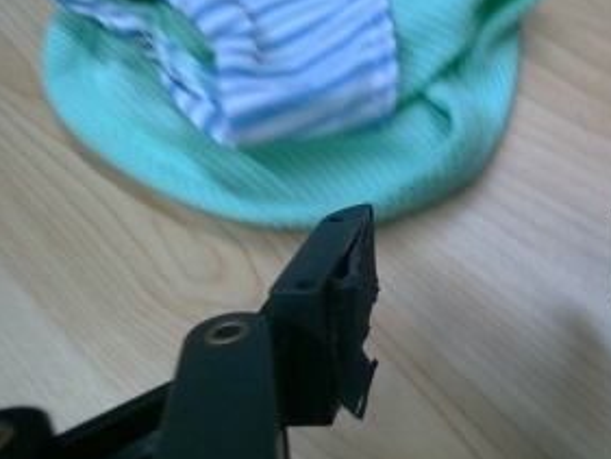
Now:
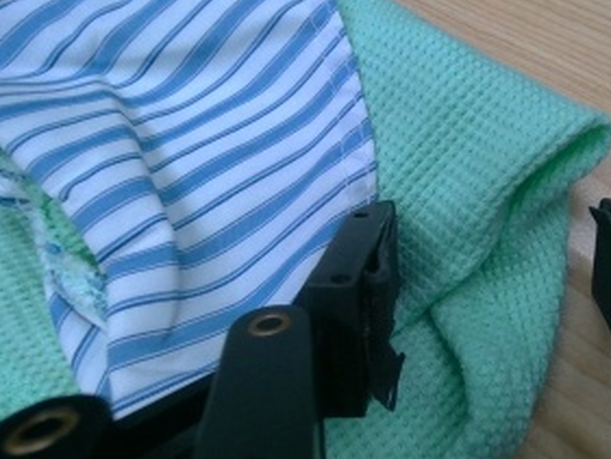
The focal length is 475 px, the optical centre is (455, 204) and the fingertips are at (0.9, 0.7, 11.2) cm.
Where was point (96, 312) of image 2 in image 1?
[201, 86]
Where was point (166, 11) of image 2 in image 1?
out of view
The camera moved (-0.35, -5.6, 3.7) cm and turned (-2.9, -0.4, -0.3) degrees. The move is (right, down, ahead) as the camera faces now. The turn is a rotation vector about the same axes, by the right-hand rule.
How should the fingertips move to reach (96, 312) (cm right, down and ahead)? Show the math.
Match in image 1: (201, 86)
Lens distortion: small
Corrected for the turn = (201, 86) rotated by (2.9, 0.4, 0.3) degrees = (202, 59)
Parallax in y = 59 - 312 = -253 px
Pixels from centre = 59 - 204 = -145 px
Depth = (focal length × move down - pixels from centre × move ahead) / parallax = (475 × (-5.6) - (-145) × 3.7) / (-253) = (-2660 - (-536.5)) / (-253) = -2123.5 / (-253) = 8.4 cm
Right of the camera = (x - centre x) × depth / focal length = (96 - 455) × 8.4 / 475 = -6.3 cm
Down from the camera = (y - centre y) × depth / focal length = (312 - 204) × 8.4 / 475 = 1.9 cm
Offset = (right, down, depth) - fingertips = (-6.3, 1.9, 8.4) - (0.9, 0.7, 11.2) = (-7.2, 1.2, -2.8) cm
Between the fingers? no
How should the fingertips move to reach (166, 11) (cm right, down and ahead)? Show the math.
Match in image 1: out of view, so can't triangulate
Depth by eye ≈ 11.0 cm
Right of the camera = (x - centre x) × depth / focal length = (166 - 455) × 11.0 / 475 = -6.7 cm
Down from the camera = (y - centre y) × depth / focal length = (11 - 204) × 11.0 / 475 = -4.5 cm
Offset = (right, down, depth) - fingertips = (-6.7, -4.5, 11.0) - (0.9, 0.7, 11.2) = (-7.6, -5.2, -0.2) cm
Between the fingers? no
